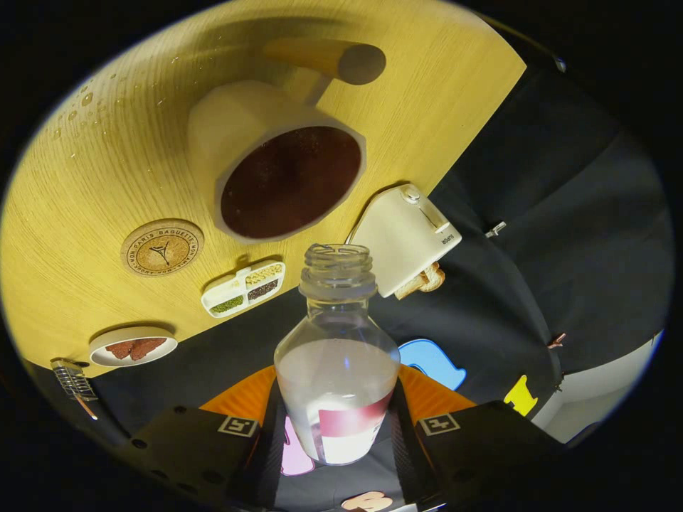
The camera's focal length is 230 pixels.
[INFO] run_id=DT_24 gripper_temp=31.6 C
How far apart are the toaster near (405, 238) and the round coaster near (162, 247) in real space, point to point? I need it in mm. 353 mm
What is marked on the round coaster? A ring of lettering around a dark central design
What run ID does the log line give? DT_24
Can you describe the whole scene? A gripper with orange pads holds a clear open bottle near a wooden table, seen through a wide-angle lens. On the table are a pot of dark reddish liquid, a round coaster, a divided dish, a bowl with reddish-brown contents and a white toaster. Dark fabric covers the area beyond the table.
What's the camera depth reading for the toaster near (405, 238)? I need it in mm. 385 mm
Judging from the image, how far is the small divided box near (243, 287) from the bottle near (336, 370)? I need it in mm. 307 mm
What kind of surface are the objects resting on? A light wood-grain tabletop
